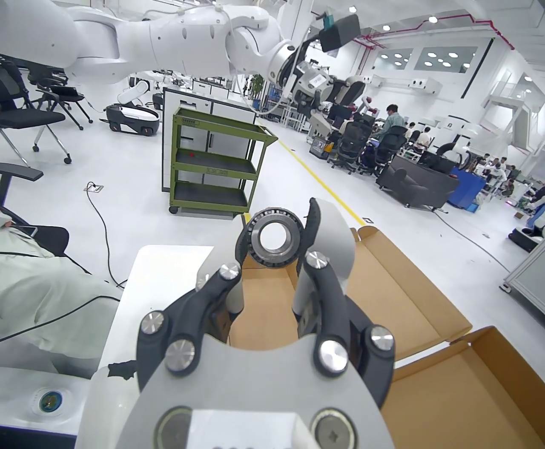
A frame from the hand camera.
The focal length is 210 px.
distance from camera to pixel [210, 15]? A rough figure will do.
Estimated at 0.3 m.

Estimate the camera's range to pixel [112, 169]. A rough figure will do.
That's 1.9 m.

Where along the depth axis is pixel [168, 133], counting from the camera? A rough figure will do.
I'd say 1.6 m.

Quick one: pixel [53, 273] nearer the lens than pixel [197, 38]?
no

How far away from the viewer does pixel [420, 151] sit? A rough figure will do.
I'd estimate 2.8 m.

Give me the range from the camera to pixel [245, 211]. A rough figure will do.
I'd say 1.7 m.

